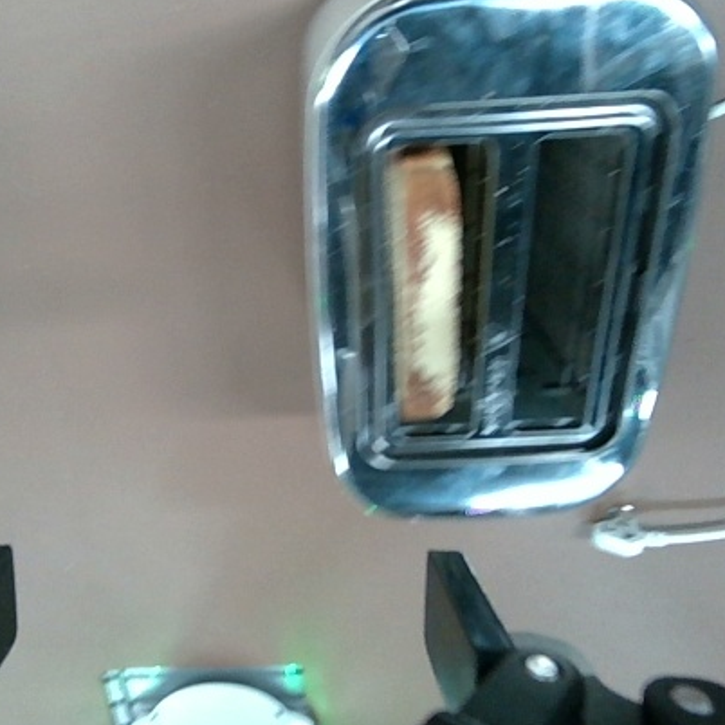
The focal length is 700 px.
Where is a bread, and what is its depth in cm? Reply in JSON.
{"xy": [422, 282], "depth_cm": 25.1}
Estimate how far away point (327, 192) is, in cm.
27.8
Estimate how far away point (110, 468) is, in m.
0.566
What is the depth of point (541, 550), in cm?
60.2
